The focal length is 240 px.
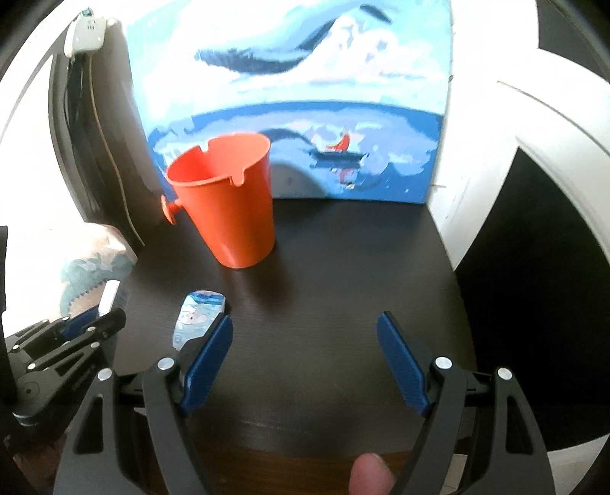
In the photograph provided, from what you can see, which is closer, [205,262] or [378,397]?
[378,397]

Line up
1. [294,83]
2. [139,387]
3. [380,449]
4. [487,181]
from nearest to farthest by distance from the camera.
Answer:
1. [139,387]
2. [380,449]
3. [294,83]
4. [487,181]

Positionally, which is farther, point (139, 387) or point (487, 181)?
point (487, 181)

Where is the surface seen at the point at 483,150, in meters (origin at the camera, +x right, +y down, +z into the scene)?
(0.304, -0.183, 0.283)

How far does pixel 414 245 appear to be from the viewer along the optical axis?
323mm

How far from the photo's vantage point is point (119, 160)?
0.357 metres

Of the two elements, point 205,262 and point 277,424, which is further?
point 205,262

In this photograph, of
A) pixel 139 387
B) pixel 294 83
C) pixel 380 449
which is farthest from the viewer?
pixel 294 83

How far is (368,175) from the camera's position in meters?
0.352

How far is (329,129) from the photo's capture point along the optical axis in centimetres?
30.4

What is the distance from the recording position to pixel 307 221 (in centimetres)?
36.2

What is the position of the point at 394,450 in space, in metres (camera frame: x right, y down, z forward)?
(0.087, 0.189, 0.161)

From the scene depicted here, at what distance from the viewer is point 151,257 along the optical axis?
332mm

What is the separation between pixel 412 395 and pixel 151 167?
21.61 inches

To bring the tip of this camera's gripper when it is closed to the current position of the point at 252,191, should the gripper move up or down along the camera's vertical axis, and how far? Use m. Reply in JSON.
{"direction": "up", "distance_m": 0.103}

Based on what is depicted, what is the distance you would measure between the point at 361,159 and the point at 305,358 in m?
0.291

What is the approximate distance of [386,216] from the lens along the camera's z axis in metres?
0.363

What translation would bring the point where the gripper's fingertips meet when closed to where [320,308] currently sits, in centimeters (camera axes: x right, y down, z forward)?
(1.7, 2.3, 13.9)

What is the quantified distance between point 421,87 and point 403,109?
0.155ft

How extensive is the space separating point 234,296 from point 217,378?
0.344 feet

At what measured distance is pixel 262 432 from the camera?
182 mm

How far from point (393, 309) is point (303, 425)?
0.542 feet

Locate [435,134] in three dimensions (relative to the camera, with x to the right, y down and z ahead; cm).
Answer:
(19.8, -18.8, 28.4)

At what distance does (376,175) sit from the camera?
35.1cm

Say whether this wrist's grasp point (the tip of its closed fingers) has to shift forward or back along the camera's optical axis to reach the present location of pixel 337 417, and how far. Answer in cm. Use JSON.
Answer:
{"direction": "forward", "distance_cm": 6.1}

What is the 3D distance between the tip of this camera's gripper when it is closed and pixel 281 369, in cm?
12.7

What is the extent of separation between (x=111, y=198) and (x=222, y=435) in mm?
444
